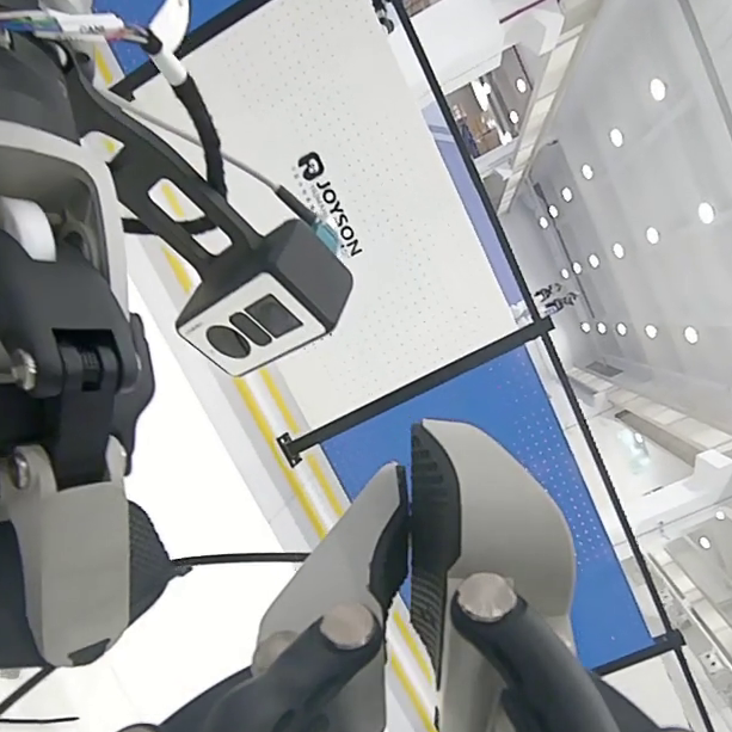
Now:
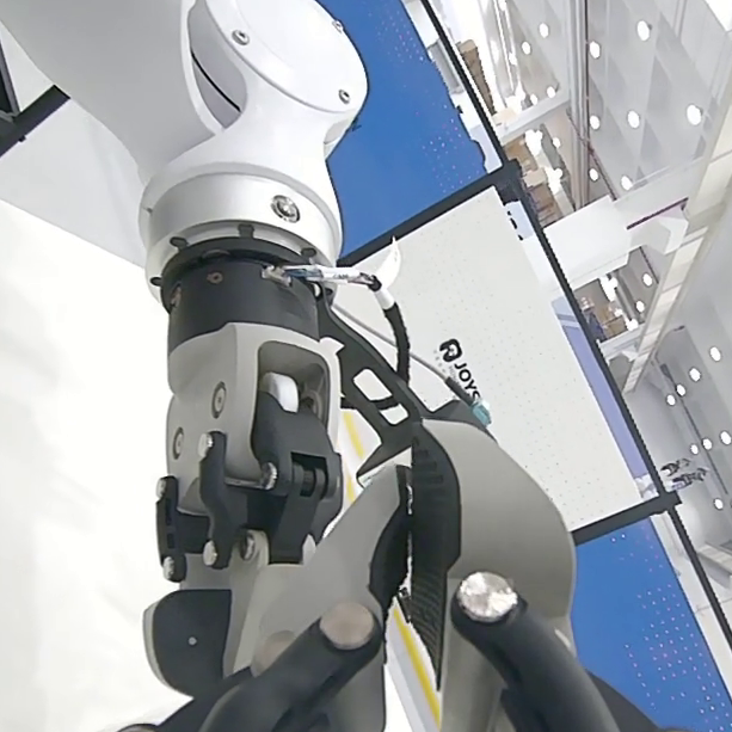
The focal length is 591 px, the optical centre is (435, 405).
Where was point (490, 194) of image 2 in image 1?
out of view
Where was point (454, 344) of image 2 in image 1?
[314, 158]
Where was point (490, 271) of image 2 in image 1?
[347, 70]
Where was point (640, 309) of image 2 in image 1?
[514, 121]
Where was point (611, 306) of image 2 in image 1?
[484, 116]
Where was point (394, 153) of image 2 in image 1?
out of view
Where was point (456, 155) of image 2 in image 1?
out of view
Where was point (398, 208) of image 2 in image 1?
out of view
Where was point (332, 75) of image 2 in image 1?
out of view
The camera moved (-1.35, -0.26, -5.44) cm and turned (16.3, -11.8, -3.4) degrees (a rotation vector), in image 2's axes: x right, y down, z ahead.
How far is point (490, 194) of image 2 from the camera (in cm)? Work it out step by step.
In image 1: out of view, so can't triangulate
Depth ≈ 143.8 cm
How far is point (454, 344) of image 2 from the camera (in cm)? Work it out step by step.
In image 1: (314, 158)
Lens distortion: small
Corrected for the turn = (314, 158) rotated by (-16.3, 11.8, 3.4) degrees = (451, 339)
Parallax in y = 339 - 344 = -5 px, too small to triangulate
Depth ≈ 143.7 cm
